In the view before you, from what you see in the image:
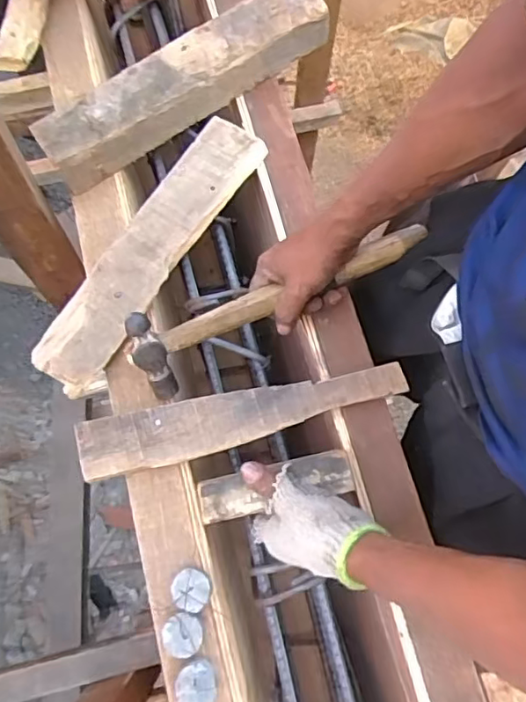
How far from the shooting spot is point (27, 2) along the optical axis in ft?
2.224

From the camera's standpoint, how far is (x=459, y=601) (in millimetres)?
387

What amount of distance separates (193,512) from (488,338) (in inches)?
13.62

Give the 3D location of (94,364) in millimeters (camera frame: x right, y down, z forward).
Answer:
(-174, 13, 582)

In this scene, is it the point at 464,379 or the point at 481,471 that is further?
the point at 481,471

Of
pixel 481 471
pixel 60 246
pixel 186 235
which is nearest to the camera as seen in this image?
pixel 481 471

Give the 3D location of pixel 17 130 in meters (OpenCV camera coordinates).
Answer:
(-0.514, -0.462, 1.138)

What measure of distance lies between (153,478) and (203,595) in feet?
0.394

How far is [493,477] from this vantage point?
0.477 metres

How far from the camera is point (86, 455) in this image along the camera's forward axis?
0.569 m

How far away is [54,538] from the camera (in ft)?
5.959

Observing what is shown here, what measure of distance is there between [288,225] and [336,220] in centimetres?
12.5

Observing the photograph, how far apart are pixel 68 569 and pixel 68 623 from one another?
0.490 feet

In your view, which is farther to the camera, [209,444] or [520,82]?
[209,444]

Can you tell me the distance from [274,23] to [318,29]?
0.187 ft

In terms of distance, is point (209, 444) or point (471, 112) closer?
point (471, 112)

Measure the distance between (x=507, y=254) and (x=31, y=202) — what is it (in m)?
0.490

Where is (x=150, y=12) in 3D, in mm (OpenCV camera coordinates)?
(-162, -487, 771)

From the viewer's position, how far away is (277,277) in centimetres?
55.8

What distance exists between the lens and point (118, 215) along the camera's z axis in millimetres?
653

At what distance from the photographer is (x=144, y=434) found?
1.882ft

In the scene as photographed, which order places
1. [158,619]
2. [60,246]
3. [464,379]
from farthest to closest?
[60,246], [158,619], [464,379]

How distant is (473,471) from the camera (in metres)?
0.493
